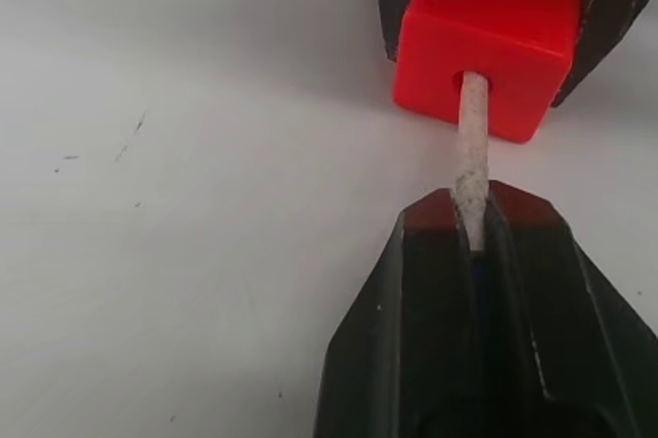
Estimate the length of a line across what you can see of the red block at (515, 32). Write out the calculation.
Real span ~ 2.8 cm
Opposite edges: (409, 0), (574, 51)
Span in pixels = sqrt((574 - 409)**2 + (51 - 0)**2) = 173 px
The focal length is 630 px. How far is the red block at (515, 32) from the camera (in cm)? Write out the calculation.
Distance from the camera = focal length * real span / span in pixels = 630 * 2.8 / 173 = 10.2 cm
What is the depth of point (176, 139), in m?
0.115
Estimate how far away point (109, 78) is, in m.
0.121
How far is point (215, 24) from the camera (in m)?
0.130
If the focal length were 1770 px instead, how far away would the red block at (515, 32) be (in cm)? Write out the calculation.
Distance from the camera = focal length * real span / span in pixels = 1770 * 2.8 / 173 = 28.6 cm
